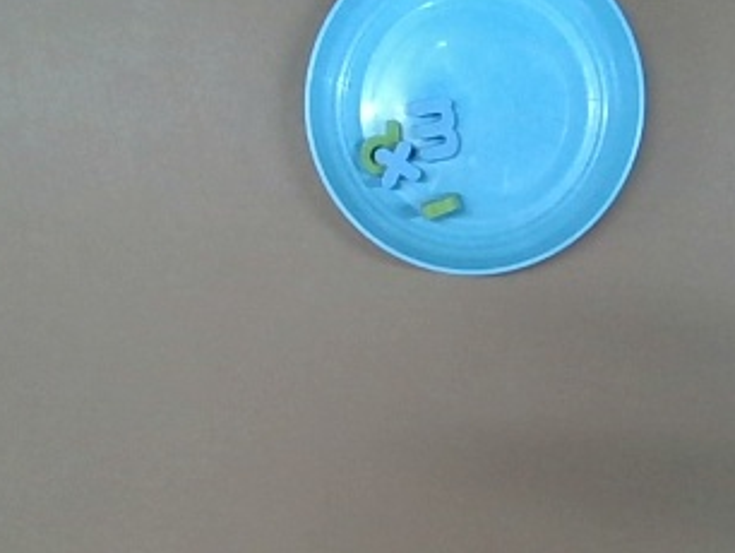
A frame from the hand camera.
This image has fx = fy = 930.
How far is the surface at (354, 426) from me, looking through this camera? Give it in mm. 602mm.
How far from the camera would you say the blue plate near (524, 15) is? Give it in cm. 56.5cm from the camera.
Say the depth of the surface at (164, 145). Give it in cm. I'd say 59.0cm.
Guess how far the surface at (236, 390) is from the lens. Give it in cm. Around 60.3cm.
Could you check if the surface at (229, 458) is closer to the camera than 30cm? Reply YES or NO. NO
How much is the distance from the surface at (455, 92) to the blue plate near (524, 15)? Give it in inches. It's about 2.4in.
